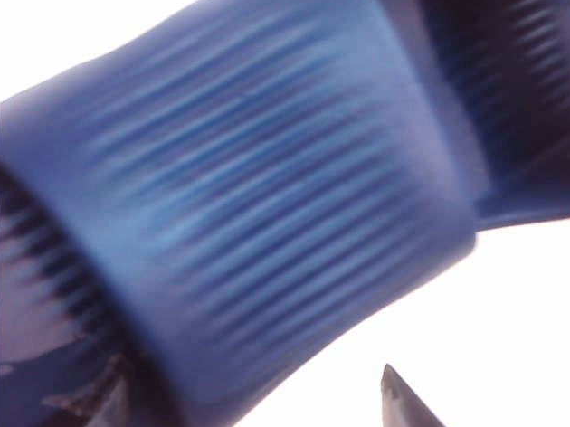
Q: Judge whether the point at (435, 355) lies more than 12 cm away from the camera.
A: Yes.
